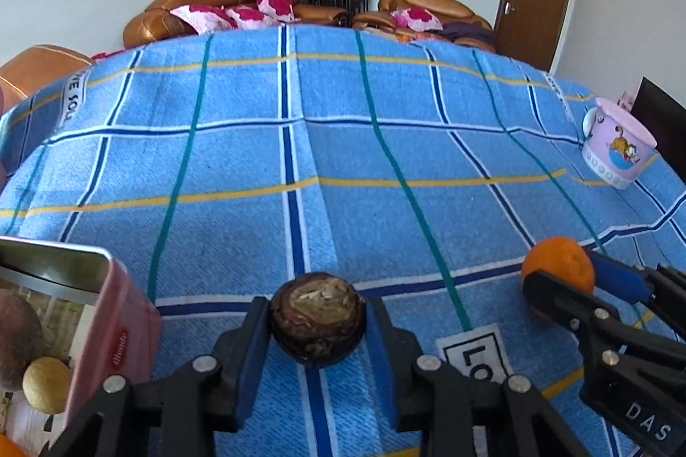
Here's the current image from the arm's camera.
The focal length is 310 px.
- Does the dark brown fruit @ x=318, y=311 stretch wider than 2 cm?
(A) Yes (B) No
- A
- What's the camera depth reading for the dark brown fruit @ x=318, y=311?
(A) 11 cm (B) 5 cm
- A
